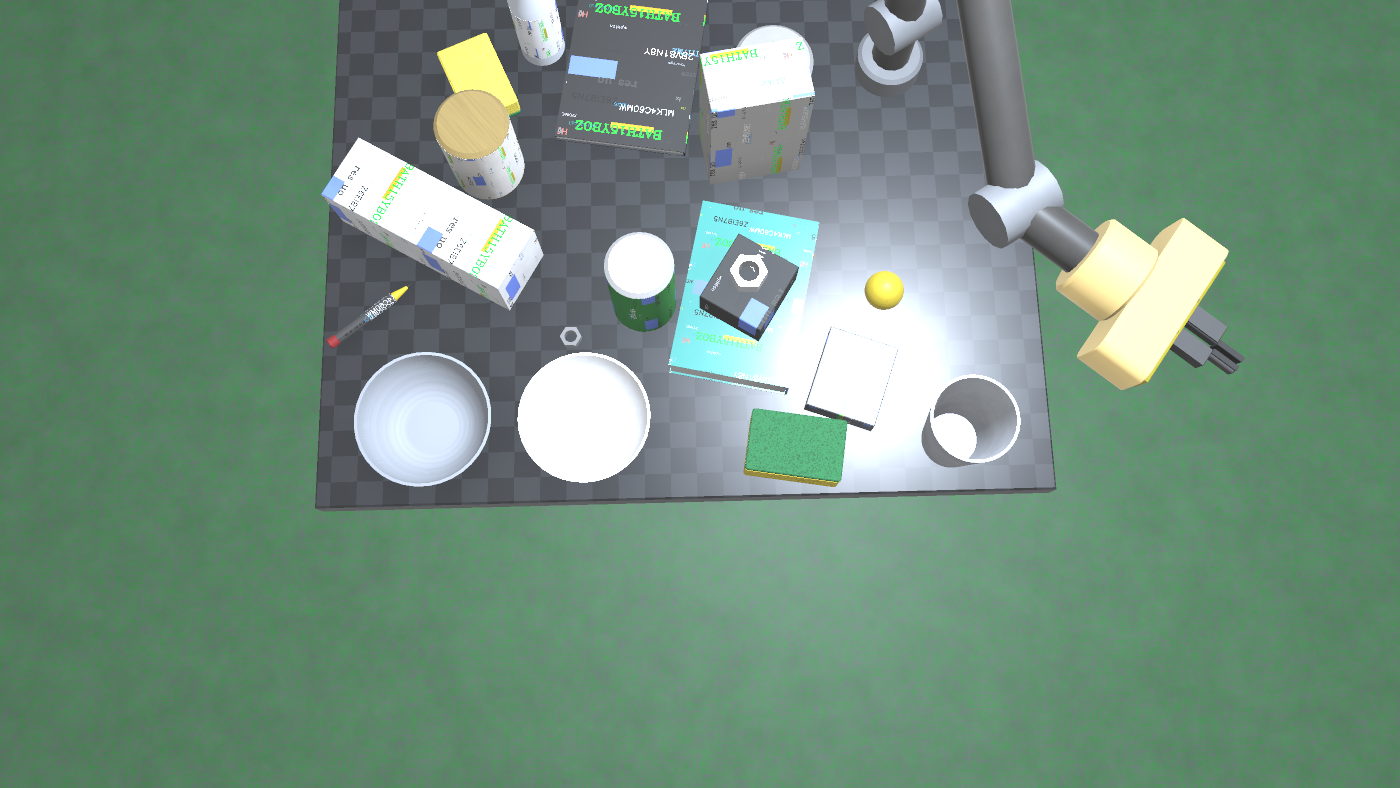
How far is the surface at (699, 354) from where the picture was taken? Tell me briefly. The depth is 113.6 cm.
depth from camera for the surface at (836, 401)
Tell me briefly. Roughly 113.2 cm from the viewpoint.
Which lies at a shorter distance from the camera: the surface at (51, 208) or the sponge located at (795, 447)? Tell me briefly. The sponge located at (795, 447) is nearer the lens.
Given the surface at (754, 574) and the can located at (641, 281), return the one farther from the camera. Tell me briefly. The surface at (754, 574) is farther.
